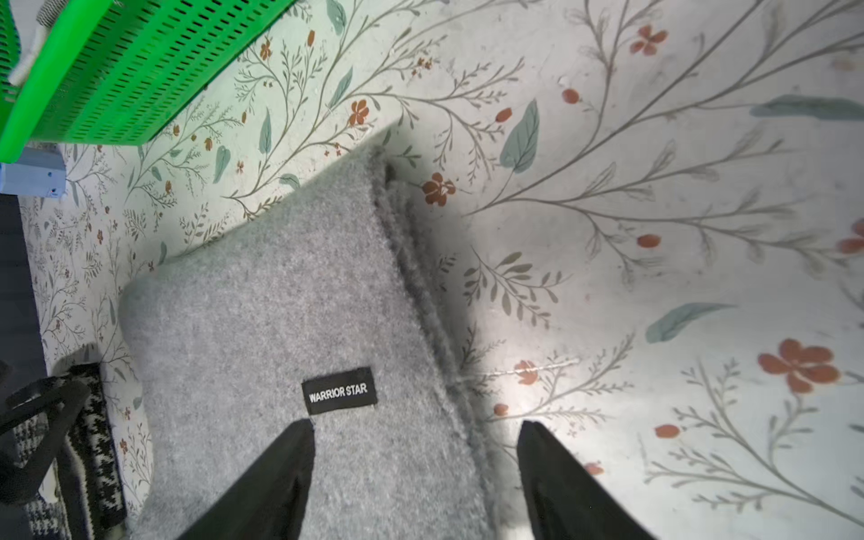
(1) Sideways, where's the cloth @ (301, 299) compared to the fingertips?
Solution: 0.069 m to the left
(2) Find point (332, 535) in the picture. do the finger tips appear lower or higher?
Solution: Higher
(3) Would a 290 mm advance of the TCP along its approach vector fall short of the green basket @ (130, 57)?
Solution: No
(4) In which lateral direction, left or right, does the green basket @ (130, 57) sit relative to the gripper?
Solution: Left
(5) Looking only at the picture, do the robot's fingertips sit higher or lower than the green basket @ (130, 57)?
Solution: Lower
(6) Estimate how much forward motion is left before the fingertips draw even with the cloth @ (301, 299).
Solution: Approximately 0.083 m
